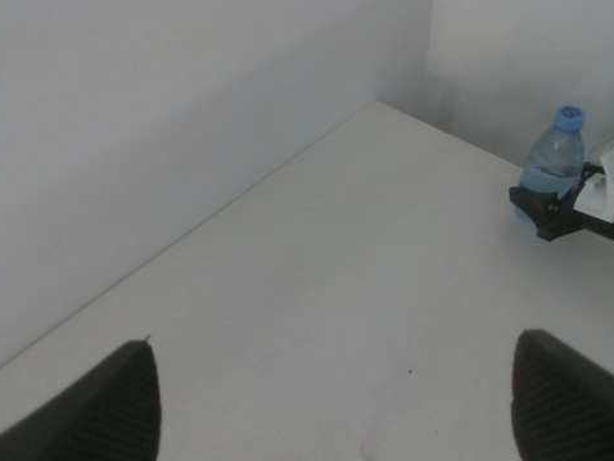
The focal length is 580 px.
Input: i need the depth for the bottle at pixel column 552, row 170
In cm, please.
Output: 67.2 centimetres.
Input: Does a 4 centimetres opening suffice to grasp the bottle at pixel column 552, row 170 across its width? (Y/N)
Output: N.
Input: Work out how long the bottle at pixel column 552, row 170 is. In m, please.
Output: 0.100 metres.
